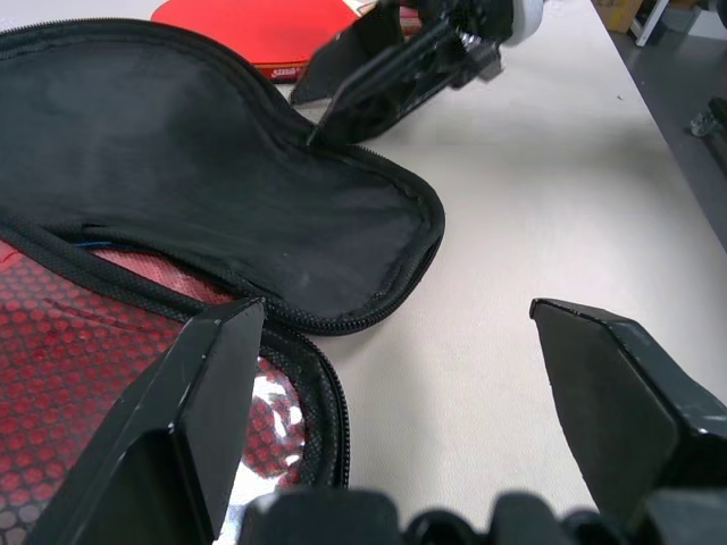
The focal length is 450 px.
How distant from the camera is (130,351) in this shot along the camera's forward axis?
0.134 meters

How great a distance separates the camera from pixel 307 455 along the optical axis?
12.7 centimetres

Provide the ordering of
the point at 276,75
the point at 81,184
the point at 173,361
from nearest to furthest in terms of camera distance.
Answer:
the point at 173,361 < the point at 81,184 < the point at 276,75

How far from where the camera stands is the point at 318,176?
0.219 m

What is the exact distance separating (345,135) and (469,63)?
0.210 feet

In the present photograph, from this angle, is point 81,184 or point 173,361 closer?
point 173,361

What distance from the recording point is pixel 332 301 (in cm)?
16.6

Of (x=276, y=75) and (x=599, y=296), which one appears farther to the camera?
(x=276, y=75)

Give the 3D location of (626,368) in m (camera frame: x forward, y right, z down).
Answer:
(0.068, 0.041, 0.015)

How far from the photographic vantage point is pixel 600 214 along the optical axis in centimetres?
22.8

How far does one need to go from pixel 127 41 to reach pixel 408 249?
0.689 feet

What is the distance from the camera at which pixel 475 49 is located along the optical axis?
194 mm

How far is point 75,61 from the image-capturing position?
0.790ft

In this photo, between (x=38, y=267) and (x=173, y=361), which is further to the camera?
(x=38, y=267)

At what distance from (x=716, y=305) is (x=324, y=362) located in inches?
6.82

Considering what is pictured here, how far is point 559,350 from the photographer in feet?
0.302

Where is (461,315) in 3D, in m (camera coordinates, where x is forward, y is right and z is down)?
(0.178, 0.039, 0.016)

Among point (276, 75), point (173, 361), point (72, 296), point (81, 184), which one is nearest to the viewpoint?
point (173, 361)

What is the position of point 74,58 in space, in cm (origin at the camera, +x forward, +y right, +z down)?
(24.1, -16.0, -12.0)

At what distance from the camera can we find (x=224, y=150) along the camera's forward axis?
22.4 centimetres

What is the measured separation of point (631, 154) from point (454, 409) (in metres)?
0.208

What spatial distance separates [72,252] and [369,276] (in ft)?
0.344

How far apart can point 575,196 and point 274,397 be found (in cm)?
19.0
